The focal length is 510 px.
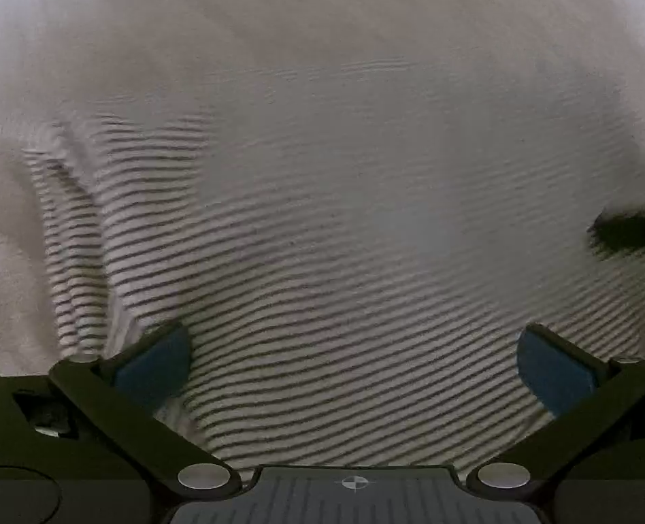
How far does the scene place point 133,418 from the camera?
0.078 m

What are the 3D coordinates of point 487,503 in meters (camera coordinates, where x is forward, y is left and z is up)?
(0.058, -0.021, -0.032)

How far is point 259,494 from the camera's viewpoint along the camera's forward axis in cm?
6.1

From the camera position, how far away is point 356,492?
6.1cm

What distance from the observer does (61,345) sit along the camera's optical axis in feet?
0.541

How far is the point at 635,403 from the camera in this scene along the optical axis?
7.3 centimetres

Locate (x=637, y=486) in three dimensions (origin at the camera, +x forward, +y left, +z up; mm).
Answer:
(54, -41, -32)

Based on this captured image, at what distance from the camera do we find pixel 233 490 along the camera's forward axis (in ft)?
0.209

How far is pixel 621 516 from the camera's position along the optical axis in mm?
50

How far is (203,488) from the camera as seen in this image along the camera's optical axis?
0.062m

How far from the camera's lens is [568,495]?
0.056 m

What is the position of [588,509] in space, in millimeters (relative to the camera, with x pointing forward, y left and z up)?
(53, -33, -33)
